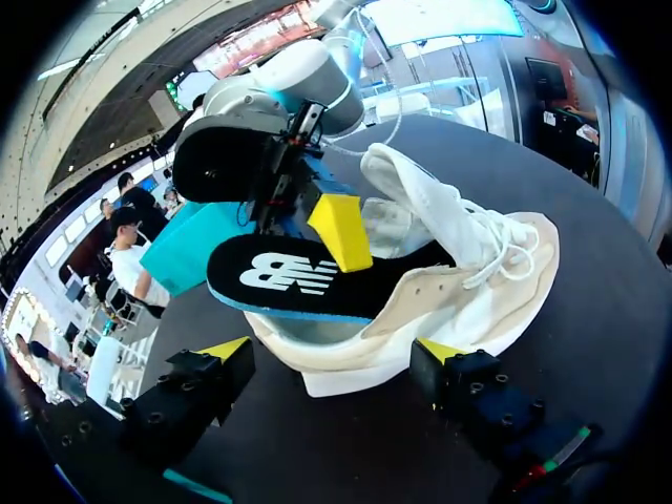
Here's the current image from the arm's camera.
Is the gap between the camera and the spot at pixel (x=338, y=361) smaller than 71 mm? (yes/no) No.
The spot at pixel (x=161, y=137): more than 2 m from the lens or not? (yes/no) Yes.
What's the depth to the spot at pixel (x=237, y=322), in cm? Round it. 30 cm.
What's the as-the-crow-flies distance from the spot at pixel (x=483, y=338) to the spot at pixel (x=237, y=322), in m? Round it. 0.31 m.
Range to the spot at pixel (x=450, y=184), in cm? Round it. 33 cm.
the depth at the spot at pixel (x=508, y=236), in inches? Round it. 4 in.
